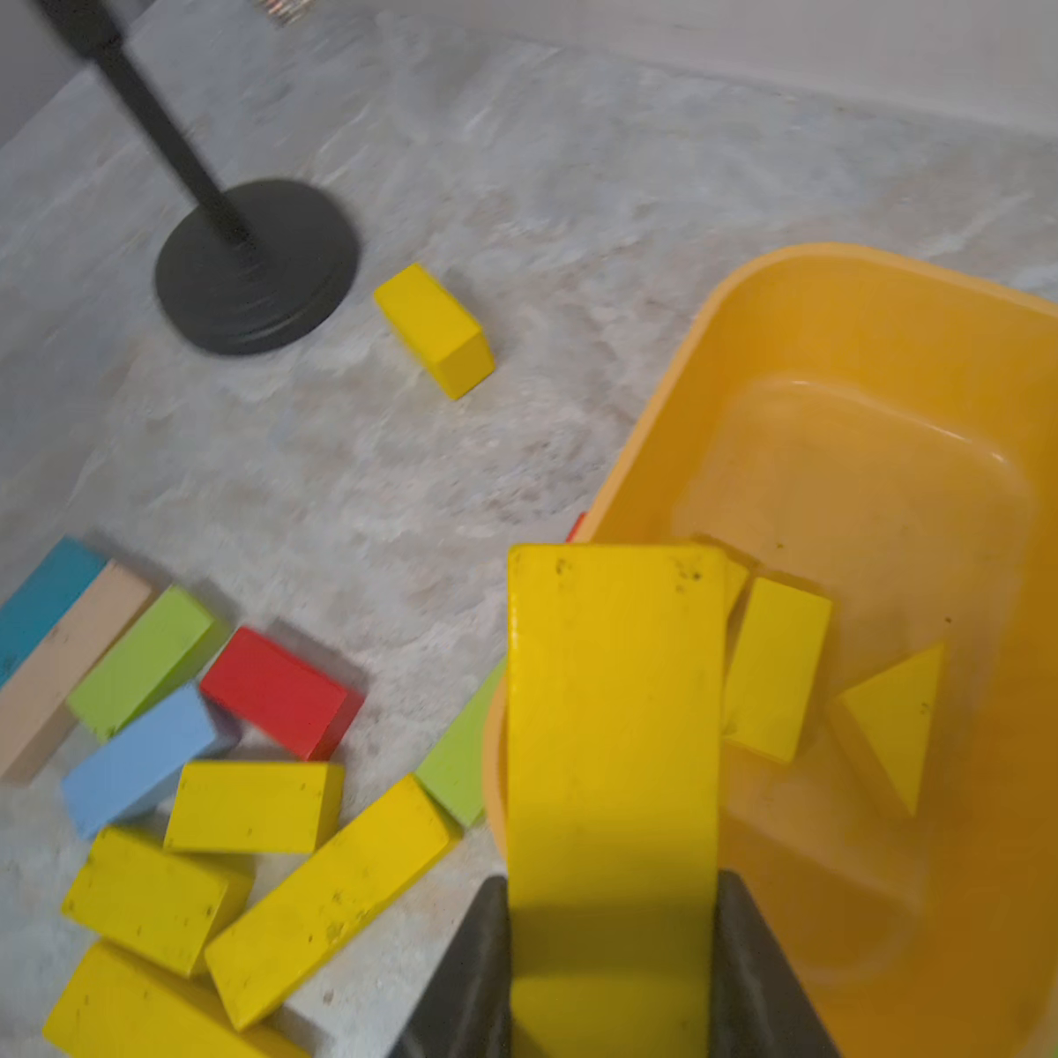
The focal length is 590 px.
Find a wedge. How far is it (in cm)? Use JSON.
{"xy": [896, 721], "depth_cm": 20.0}
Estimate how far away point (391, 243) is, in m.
0.356
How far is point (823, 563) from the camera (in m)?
0.251
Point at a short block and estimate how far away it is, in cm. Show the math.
Location: (776, 667)
Edges: (750, 751), (794, 586)
Span in pixels = √((794 − 750)² + (751 − 586)²) = 171 px
Physical span ≈ 6.1 cm
Depth = focal length × physical span / span in pixels = 590 × 6.1 / 171 = 21.0 cm
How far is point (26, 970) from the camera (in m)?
0.231
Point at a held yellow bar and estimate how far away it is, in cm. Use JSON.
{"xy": [609, 714], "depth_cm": 8.2}
